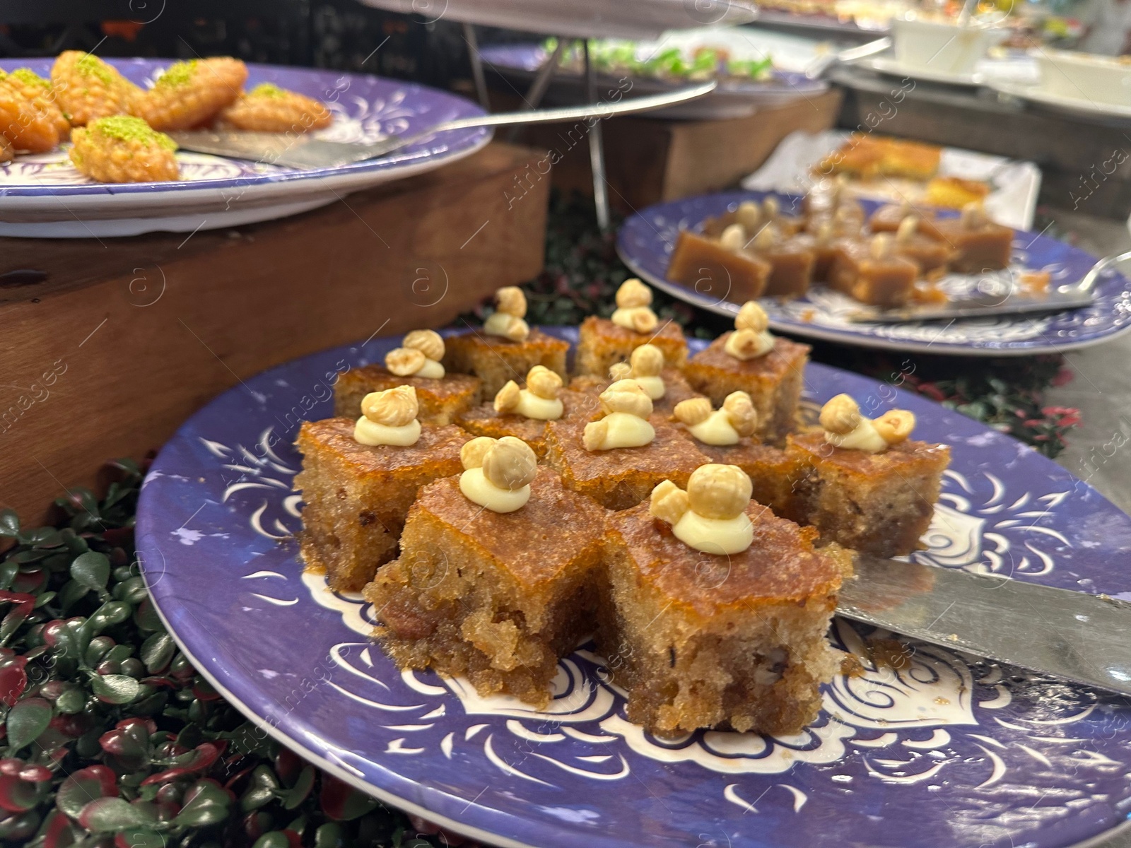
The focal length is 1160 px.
> What distance is the wooden serving block at (672, 150) from the camera at? (in mm)
908 millimetres.
> Let me check the distance from the metal cake server at (359, 152) to the blue and white ceramic plate at (697, 107). (in mm)
367 millimetres.
> If I drew a straight line from the wooden serving block at (672, 150) to the surface at (950, 678), how long would it be? (in mm)
536 millimetres.
> Need the farther of the blue and white ceramic plate at (697, 107) and the white saucer at (919, 71) from the camera.
The white saucer.
